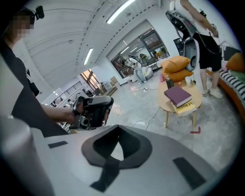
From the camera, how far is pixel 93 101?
0.17 m

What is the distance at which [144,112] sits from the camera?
1.20 meters

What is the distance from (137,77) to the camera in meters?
2.48

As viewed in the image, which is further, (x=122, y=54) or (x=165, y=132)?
(x=122, y=54)

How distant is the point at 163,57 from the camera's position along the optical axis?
2.22 metres

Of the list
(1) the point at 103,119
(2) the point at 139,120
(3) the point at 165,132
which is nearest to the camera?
(1) the point at 103,119

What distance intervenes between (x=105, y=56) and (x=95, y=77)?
2.16 metres

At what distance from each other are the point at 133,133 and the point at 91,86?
575.1 cm

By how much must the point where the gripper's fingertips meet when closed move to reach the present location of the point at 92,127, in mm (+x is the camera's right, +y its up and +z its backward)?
(-92, -53, -80)

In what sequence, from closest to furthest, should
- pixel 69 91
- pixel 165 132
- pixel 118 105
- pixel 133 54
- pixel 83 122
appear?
pixel 83 122, pixel 165 132, pixel 118 105, pixel 133 54, pixel 69 91

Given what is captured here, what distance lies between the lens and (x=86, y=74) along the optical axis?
185.42 inches

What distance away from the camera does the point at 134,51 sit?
9.342ft

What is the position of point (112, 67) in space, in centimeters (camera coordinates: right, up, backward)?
(-57.3, 232.0, -398.7)

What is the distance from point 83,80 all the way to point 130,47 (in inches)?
180.50

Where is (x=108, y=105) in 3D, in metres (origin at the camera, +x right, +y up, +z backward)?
(-0.034, -0.021, -0.176)

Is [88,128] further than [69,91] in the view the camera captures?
No

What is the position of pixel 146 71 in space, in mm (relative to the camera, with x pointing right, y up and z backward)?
(1277, 1337, -2497)

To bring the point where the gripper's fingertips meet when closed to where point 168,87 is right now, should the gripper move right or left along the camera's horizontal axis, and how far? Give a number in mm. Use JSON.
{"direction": "right", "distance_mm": 624}

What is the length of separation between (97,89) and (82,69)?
6.505 ft

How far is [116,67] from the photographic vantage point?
4147mm

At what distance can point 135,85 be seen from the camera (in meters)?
2.84

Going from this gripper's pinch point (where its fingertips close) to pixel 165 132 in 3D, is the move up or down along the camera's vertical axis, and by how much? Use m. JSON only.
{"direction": "down", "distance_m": 0.432}

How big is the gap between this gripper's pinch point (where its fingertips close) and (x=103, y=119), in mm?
106

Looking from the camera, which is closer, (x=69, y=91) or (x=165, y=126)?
(x=165, y=126)

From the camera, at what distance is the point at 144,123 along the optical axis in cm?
99.6

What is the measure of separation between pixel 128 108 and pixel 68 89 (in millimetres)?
5414

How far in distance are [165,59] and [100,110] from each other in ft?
11.78
